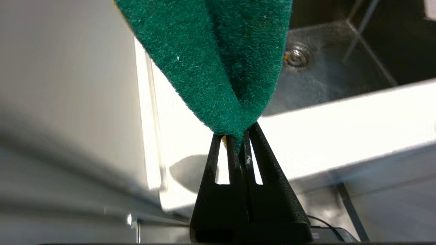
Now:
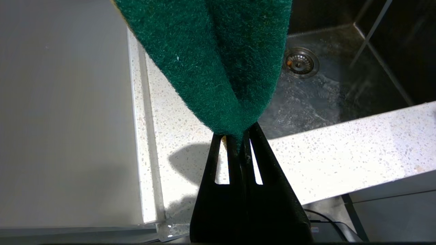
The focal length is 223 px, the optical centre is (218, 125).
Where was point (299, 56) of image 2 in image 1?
[295, 51]
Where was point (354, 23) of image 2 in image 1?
[347, 19]
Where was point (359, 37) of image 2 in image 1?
[351, 32]
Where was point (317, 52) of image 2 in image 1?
[312, 46]
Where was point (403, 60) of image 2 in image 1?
[394, 52]
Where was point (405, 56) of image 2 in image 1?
[395, 48]
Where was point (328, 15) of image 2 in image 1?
[322, 11]
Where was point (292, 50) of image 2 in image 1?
[288, 45]
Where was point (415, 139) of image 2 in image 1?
[402, 117]
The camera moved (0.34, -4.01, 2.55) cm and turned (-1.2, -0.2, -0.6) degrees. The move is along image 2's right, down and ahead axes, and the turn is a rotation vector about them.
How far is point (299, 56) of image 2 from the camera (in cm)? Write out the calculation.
Same point in image 1: (295, 51)
Lens distortion: small
Without the rotation = (295, 51) rotated by (1.2, 0.2, 0.6) degrees = (297, 47)
Shift in y = 47 − 56 = -9 px, too small to triangulate
Depth by eye ≈ 69.8 cm
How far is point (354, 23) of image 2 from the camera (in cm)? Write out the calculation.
Same point in image 1: (347, 19)
Lens distortion: small
Without the rotation = (347, 19) rotated by (1.2, 0.2, 0.6) degrees = (351, 14)
Shift in y = 14 − 23 = -9 px, too small to triangulate
Depth by eye ≈ 73.5 cm
